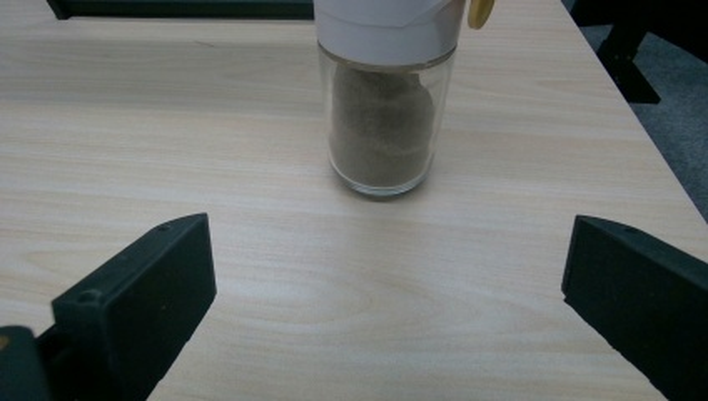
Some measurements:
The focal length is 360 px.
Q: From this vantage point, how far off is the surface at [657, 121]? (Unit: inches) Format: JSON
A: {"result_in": 44.9}
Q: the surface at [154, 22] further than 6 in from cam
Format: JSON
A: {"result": true}
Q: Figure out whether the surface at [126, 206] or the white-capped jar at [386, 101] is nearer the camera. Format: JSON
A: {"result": "white-capped jar at [386, 101]"}
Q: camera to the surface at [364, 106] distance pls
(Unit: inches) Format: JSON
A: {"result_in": 5.7}
